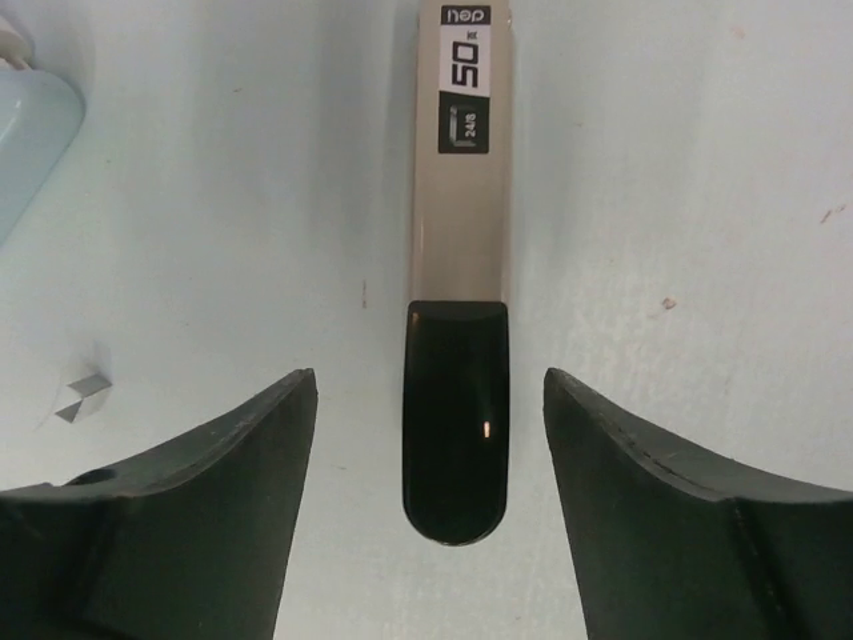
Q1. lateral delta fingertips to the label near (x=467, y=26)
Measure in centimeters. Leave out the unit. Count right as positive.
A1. +1.2

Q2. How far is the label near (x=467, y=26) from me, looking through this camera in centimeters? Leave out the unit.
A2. 13.4

